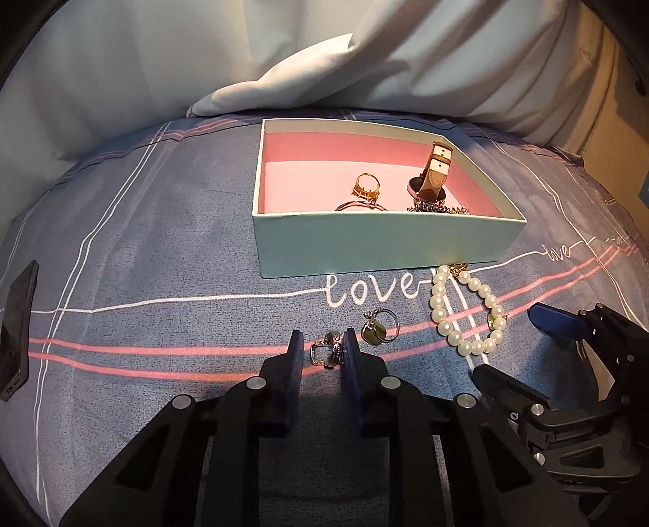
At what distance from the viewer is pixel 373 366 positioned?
3.59 inches

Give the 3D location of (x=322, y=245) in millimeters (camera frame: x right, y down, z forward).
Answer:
(-1, -15, 135)

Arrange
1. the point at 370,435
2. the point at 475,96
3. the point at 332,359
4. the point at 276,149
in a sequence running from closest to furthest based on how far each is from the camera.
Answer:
the point at 370,435 → the point at 332,359 → the point at 276,149 → the point at 475,96

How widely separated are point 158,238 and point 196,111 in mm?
308

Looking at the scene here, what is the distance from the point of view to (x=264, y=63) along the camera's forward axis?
0.292 m

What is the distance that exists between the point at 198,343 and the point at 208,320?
0.59 inches

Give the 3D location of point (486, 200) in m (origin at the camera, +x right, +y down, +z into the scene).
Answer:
(0.152, -0.068, 0.191)

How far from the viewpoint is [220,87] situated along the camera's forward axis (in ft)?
1.006

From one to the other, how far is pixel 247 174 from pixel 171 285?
0.133 metres

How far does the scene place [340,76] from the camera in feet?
0.875

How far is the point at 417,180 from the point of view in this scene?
233 millimetres

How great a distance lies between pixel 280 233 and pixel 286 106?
0.308 m

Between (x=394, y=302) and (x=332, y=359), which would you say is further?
(x=394, y=302)

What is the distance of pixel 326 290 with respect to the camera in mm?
147

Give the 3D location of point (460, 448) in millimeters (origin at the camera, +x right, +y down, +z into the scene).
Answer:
(39, 51, 51)

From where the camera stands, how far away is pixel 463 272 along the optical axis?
0.538 feet

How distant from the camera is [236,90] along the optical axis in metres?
0.267

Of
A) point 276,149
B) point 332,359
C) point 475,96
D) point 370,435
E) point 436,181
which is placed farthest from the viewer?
point 475,96

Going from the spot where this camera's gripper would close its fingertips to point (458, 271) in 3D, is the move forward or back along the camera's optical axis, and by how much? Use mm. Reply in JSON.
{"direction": "forward", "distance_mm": 37}

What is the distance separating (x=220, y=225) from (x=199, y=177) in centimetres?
9.1

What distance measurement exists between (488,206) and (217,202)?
0.244m

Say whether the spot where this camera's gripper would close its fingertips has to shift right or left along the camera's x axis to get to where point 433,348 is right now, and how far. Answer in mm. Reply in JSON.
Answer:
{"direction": "right", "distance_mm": 65}

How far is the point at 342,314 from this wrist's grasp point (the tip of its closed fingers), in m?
0.018

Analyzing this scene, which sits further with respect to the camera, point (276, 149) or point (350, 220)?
point (276, 149)

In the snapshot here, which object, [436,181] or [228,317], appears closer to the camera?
[228,317]

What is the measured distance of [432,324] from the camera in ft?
0.474

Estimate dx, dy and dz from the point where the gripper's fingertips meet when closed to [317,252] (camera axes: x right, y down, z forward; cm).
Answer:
(-0.3, -4.7, 0.8)
